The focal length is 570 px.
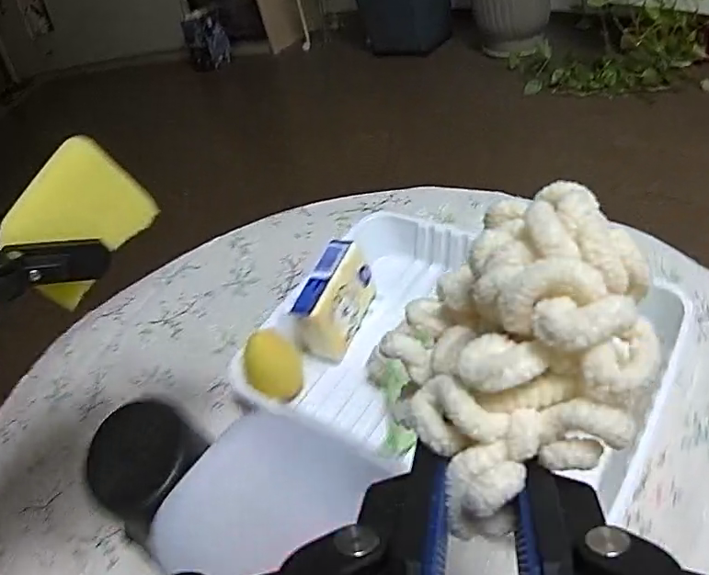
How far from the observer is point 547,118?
1.430 metres

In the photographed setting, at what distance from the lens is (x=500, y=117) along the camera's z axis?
4.894 feet

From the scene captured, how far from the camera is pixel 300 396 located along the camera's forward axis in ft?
1.269

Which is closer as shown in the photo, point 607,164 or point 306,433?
point 306,433

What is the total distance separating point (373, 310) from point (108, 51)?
3.486 m

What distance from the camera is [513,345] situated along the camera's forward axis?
3.94 inches

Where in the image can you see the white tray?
[668,317]

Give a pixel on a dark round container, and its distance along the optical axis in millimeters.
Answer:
[140,464], 241 millimeters

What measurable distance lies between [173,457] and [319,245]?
0.293 metres

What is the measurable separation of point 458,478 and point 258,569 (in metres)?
0.115

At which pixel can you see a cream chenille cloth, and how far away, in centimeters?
[535, 335], 10.0 centimeters

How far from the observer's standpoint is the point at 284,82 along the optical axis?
2.107 meters

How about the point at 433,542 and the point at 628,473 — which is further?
the point at 628,473

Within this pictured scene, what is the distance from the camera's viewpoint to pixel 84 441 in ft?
1.361

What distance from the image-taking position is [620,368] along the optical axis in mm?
96

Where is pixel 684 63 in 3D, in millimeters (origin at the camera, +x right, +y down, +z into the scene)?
(958, -691, 1385)

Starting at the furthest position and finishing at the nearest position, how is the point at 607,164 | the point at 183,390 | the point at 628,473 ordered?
the point at 607,164 > the point at 183,390 > the point at 628,473

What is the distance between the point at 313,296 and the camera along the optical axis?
38.4 centimetres

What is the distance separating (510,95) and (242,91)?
112.0 cm

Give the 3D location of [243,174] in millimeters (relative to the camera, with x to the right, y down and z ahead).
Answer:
(-343, -334, 1661)
